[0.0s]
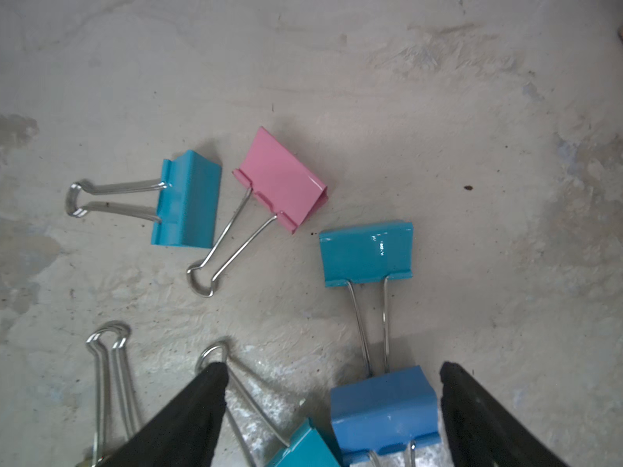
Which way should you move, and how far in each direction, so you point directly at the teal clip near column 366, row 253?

Right by 1.7 centimetres, then up by 1.2 centimetres.

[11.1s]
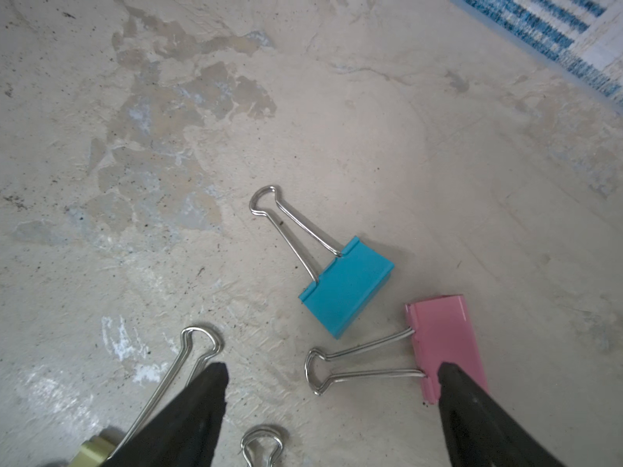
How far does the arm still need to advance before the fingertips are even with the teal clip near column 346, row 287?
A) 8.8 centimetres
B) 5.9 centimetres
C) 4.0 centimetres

B

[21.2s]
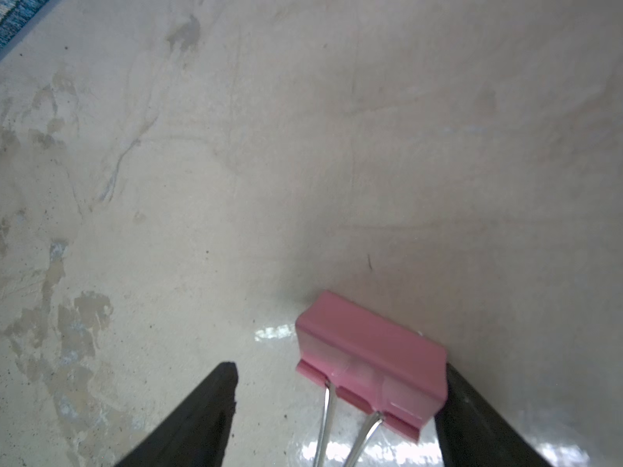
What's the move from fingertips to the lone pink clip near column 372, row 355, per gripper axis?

Right by 1.3 centimetres, then up by 1.2 centimetres, then forward by 0.0 centimetres.

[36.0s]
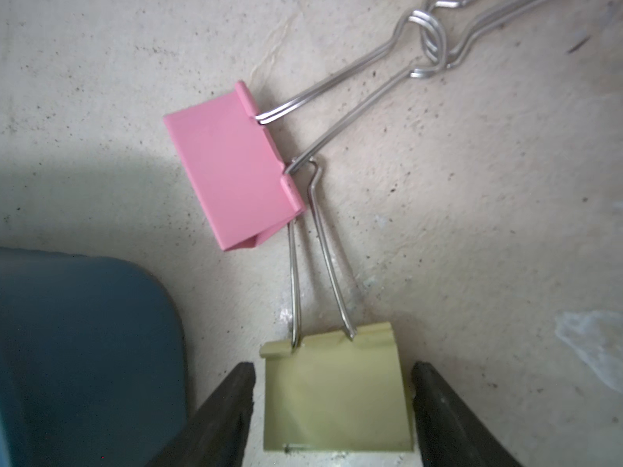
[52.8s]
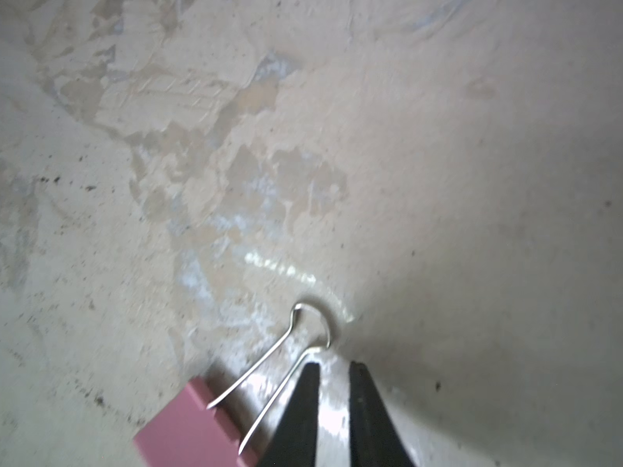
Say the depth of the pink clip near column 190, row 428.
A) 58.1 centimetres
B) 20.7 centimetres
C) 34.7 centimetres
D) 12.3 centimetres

D

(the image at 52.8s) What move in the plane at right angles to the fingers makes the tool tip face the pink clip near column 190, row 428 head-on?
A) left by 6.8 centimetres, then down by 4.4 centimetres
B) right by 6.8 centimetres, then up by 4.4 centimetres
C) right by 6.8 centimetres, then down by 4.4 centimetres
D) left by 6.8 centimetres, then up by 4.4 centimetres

A

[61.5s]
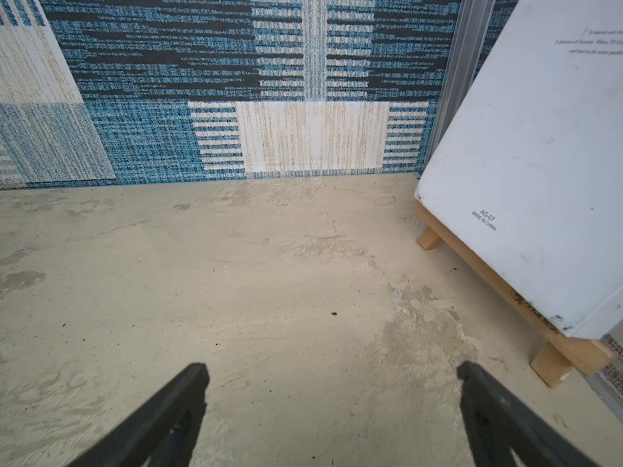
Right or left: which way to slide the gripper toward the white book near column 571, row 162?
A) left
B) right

B

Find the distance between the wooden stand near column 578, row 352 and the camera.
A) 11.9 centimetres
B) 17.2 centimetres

B

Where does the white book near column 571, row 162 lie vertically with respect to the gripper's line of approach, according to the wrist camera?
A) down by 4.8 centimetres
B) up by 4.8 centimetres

B

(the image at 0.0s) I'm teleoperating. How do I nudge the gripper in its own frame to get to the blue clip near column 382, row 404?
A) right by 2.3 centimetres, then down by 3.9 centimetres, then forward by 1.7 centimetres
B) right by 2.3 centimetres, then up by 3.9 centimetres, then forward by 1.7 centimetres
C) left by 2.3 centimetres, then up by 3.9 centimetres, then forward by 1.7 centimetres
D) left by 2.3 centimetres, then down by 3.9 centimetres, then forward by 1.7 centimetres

A

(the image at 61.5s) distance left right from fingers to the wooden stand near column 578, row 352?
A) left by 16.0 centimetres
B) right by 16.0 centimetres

B

